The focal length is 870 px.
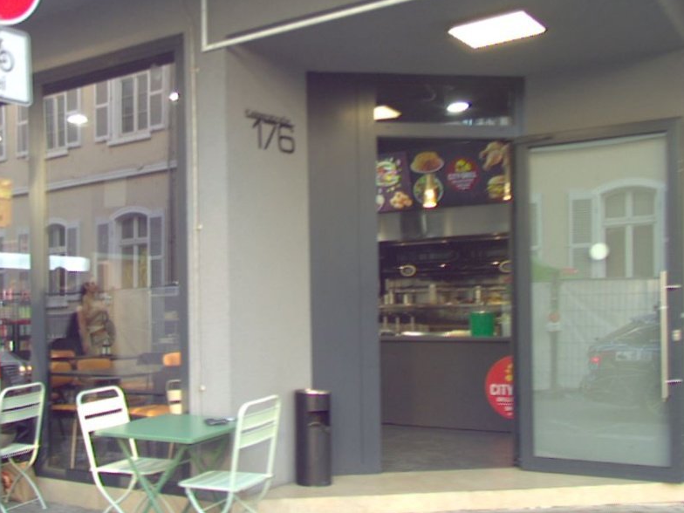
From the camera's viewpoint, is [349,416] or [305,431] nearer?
[305,431]

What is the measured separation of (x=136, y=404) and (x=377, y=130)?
2523mm

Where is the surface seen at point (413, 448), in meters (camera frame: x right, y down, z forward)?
(0.56, 1.52, 7.20)

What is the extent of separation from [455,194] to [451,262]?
44.7 inches

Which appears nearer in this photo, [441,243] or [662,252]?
[662,252]

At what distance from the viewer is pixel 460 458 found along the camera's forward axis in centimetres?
853

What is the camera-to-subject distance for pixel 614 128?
6.33m

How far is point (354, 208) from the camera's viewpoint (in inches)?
245

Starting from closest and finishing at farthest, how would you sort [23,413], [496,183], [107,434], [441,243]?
[23,413], [107,434], [496,183], [441,243]

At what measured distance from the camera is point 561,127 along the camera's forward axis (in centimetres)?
645

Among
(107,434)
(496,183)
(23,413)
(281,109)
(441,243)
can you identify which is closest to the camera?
(23,413)

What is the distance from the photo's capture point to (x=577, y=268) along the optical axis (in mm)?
6526

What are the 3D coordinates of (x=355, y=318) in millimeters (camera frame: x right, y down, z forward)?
(79, 420, 6216)

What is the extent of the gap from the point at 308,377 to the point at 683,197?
2644mm

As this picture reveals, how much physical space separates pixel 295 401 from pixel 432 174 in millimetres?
5210

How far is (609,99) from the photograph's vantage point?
6.50 m

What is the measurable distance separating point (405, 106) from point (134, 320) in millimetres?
7400

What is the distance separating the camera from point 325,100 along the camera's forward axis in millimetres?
6250

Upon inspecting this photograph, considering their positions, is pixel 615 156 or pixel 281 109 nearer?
pixel 281 109

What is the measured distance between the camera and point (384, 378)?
247 inches

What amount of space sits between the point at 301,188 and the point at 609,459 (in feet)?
8.92

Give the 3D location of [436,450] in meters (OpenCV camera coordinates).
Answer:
(0.74, 1.52, 7.18)

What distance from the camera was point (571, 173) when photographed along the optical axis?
657 cm
